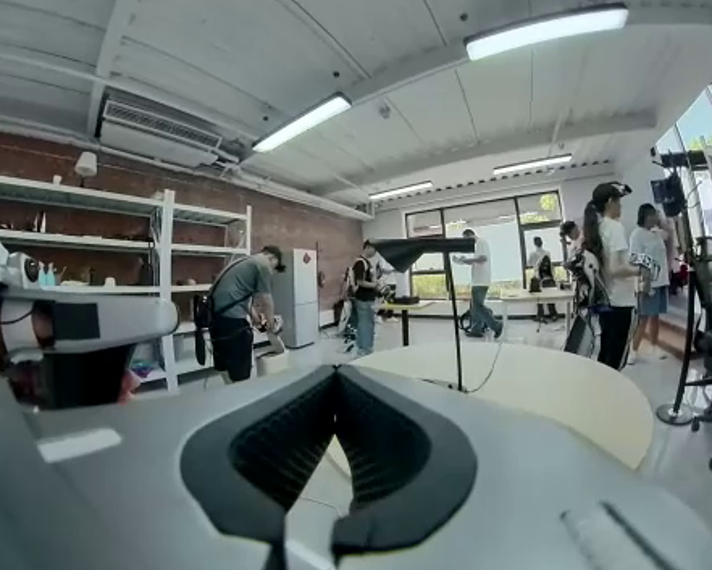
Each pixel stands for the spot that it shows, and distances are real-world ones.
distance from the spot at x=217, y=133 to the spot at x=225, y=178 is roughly 65 centimetres
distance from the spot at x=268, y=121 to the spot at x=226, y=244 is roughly 162 centimetres
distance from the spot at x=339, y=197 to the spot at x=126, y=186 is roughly 362 centimetres
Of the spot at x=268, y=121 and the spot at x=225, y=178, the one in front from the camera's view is the spot at x=268, y=121.
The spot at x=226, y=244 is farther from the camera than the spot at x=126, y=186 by 105 centimetres.
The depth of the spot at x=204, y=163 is 240 centimetres.
